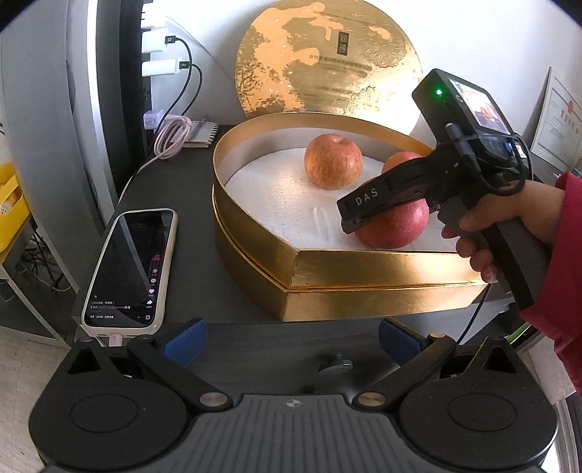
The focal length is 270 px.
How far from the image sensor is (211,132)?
46.0 centimetres

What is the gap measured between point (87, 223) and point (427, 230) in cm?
57.2

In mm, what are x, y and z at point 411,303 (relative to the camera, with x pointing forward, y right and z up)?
(236, 110, -45)

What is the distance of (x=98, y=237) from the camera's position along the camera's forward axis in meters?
0.422

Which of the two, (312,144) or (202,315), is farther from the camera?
(312,144)

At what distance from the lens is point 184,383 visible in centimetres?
6.5

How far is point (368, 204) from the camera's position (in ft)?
0.663

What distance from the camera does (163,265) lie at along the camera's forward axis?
0.237 metres

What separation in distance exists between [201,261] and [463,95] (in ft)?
0.901

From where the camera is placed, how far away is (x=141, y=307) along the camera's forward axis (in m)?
0.202

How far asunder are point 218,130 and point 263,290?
1.374 feet

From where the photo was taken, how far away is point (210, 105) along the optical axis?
0.489 meters

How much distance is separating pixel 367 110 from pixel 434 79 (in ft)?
1.056

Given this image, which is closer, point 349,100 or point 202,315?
point 202,315

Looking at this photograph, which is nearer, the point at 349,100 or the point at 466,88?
the point at 466,88

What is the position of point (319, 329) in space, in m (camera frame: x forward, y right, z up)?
(0.250, 0.023, -0.070)

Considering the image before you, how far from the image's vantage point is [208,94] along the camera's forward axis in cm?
47.1
